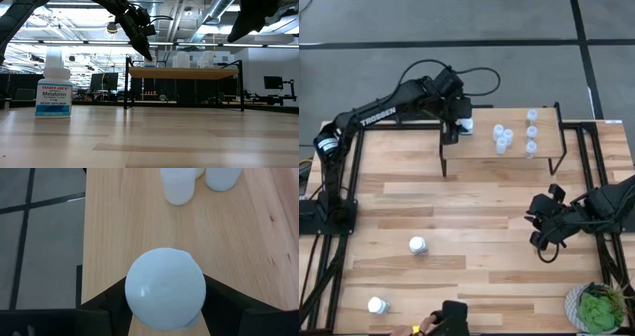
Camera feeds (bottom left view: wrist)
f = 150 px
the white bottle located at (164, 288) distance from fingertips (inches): 1.5
